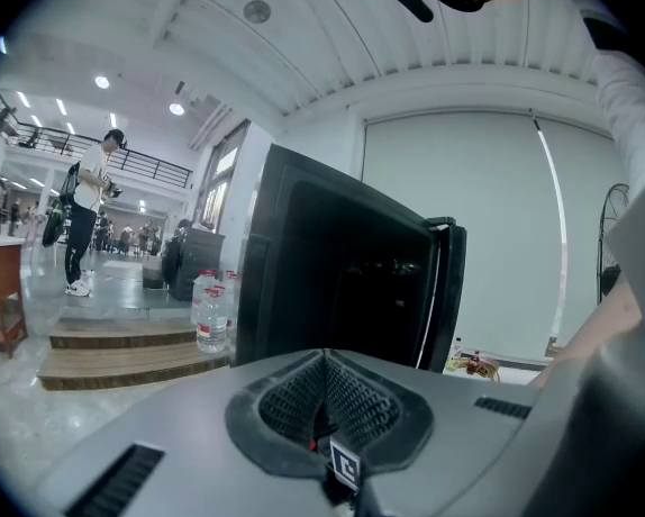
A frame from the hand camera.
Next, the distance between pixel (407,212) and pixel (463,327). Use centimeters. 140.0
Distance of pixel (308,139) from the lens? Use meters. 1.992
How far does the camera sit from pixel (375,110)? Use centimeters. 163.1
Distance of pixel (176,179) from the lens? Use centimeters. 553.2
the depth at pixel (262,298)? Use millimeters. 185
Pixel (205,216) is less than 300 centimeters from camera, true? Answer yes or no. No.
